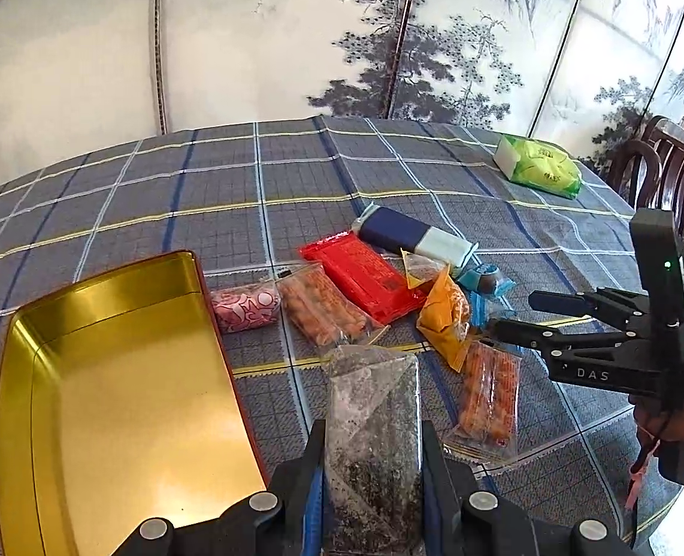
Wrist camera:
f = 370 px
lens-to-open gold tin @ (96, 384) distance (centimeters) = 22.8
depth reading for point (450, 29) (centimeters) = 67.2
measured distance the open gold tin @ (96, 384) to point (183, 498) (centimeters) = 11.6
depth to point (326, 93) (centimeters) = 73.7
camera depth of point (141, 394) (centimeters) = 22.9
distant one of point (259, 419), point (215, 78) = point (215, 78)
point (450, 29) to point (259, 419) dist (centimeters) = 84.8
